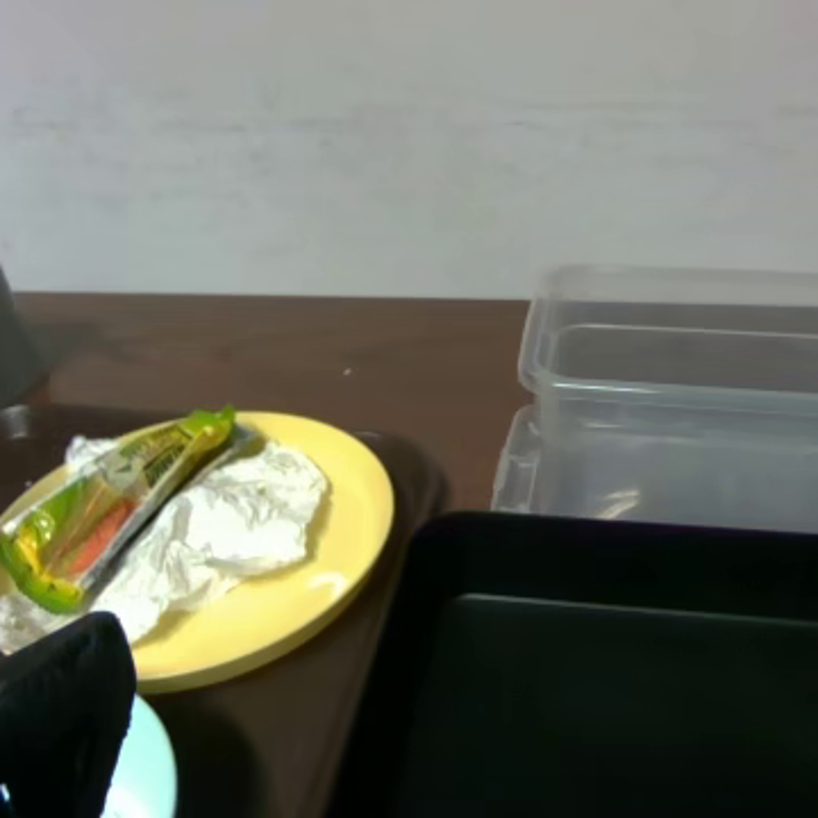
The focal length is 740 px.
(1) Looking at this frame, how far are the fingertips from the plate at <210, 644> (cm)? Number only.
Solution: 24.0
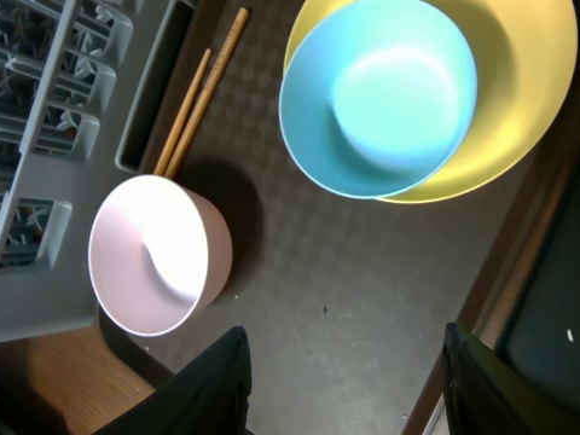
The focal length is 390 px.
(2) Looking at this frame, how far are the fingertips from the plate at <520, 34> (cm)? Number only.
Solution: 23.5
